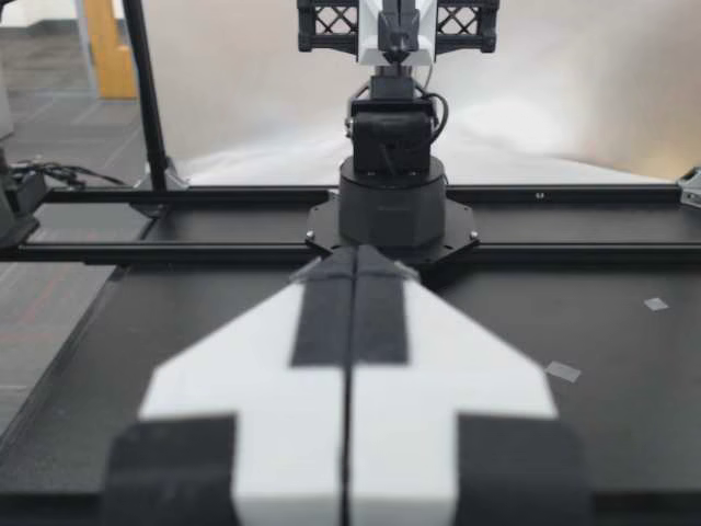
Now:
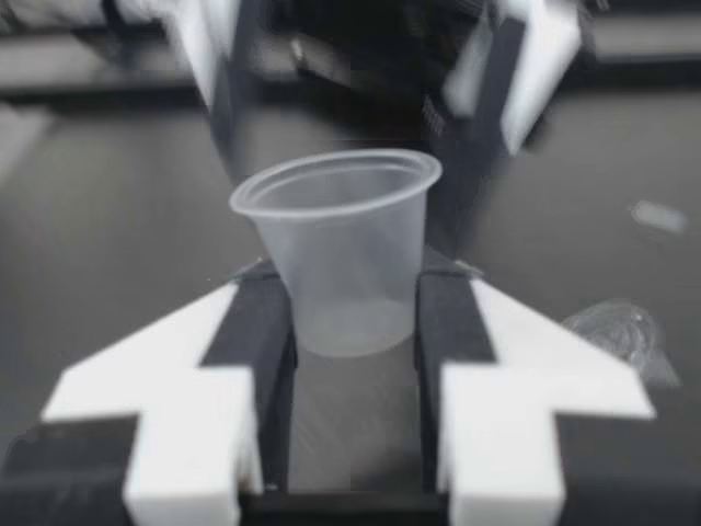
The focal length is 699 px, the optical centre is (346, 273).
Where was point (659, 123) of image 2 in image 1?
[570, 290]
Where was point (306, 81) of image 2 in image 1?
[311, 246]
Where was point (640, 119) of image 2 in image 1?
[557, 287]
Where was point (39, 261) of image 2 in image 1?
[121, 386]
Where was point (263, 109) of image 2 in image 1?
[278, 266]
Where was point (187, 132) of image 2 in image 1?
[221, 283]
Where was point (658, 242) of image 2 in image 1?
[559, 384]
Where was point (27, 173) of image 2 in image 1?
[101, 314]
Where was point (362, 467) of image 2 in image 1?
out of view
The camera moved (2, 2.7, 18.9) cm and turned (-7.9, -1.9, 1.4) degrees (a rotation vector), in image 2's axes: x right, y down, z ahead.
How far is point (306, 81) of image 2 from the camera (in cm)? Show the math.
Same point in image 1: (311, 246)
Lens distortion: small
Without the rotation = (311, 246) rotated by (7.9, 1.9, -1.4) degrees = (332, 149)
Disparity in y = 149 - 81 = 68 px
Pixels from centre = 149 - 273 = -124 px
Depth = (focal length · move down - pixels from centre · move ahead) / disparity = (699 · 2.7 - (-124) · 18.9) / 68 = (1887.3 - (-2343.6)) / 68 = 4230.9 / 68 = 62.2 cm
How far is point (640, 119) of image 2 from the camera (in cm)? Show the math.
Same point in image 1: (557, 287)
Lens distortion: small
Without the rotation = (557, 287) rotated by (7.9, 1.9, -1.4) degrees = (583, 184)
Disparity in y = 184 - 119 = 65 px
Pixels from centre = 184 - 273 = -89 px
Depth = (focal length · move down - pixels from centre · move ahead) / disparity = (699 · 2.7 - (-89) · 18.9) / 65 = (1887.3 - (-1682.1)) / 65 = 3569.4 / 65 = 54.9 cm
